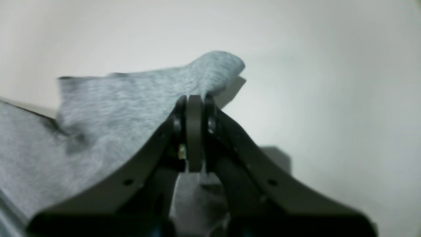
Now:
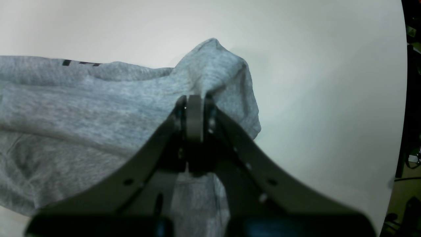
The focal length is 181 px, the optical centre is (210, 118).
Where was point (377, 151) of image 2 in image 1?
out of view
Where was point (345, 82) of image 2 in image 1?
out of view
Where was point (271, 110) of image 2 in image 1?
out of view
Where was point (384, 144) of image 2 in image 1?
out of view
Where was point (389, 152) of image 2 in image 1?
out of view
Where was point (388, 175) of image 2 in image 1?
out of view
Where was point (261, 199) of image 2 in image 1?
on the gripper
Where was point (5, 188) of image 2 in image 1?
out of view
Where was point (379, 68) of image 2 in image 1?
out of view
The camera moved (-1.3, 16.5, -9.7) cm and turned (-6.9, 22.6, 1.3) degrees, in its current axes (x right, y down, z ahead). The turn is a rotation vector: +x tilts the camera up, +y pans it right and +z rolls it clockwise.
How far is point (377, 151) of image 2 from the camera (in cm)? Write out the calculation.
Match in image 1: out of view, so can't triangulate
Depth by eye ≈ 27.2 cm
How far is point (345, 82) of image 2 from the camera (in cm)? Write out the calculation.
Match in image 1: out of view, so can't triangulate
Depth by eye ≈ 25.5 cm
